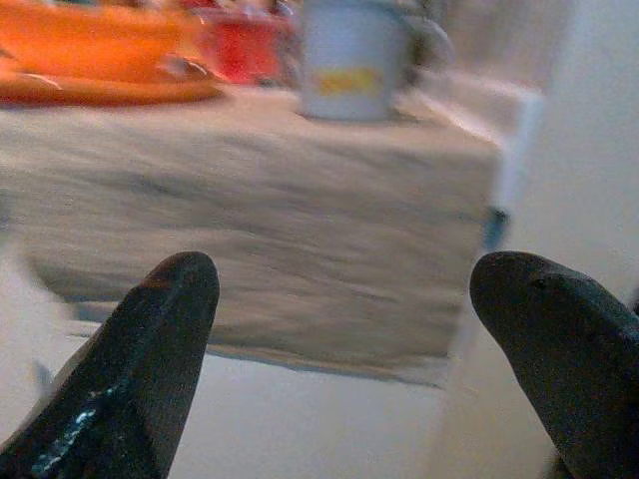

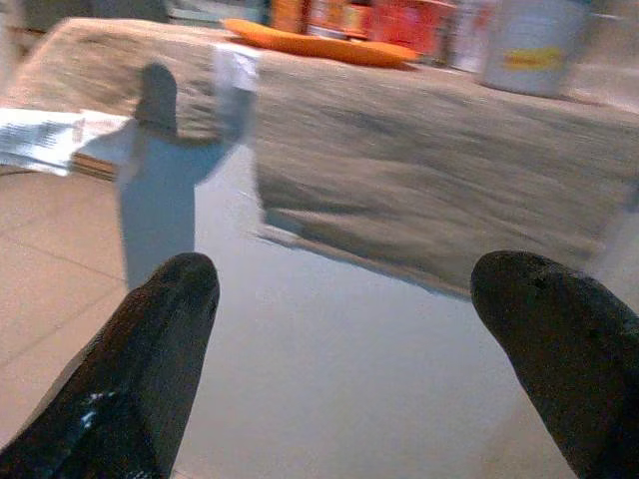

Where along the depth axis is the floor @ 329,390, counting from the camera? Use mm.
559 mm
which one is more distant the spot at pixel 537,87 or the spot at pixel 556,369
The spot at pixel 537,87
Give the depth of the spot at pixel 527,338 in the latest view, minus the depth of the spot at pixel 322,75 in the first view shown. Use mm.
-211 mm
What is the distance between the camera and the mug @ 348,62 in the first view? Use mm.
280 mm
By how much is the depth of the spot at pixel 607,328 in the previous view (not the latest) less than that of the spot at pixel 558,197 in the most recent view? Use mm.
273 mm
